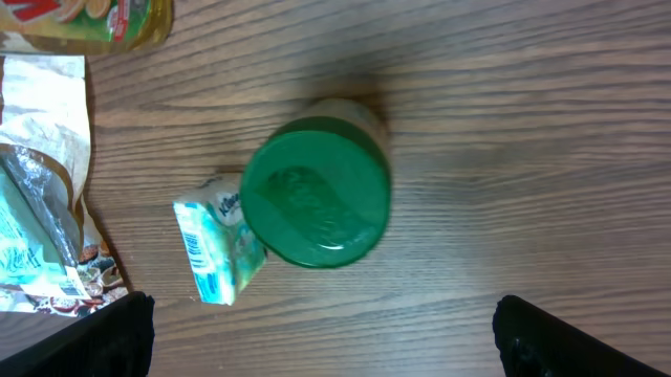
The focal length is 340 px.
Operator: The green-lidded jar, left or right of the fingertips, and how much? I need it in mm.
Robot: left: 7
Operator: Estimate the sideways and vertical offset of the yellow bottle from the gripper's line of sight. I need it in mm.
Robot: left: 121, up: 74
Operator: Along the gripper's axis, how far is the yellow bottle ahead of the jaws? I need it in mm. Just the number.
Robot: 85
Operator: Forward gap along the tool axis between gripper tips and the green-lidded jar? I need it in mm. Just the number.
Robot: 57
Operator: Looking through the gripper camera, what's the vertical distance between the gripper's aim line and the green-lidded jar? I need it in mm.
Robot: up: 11
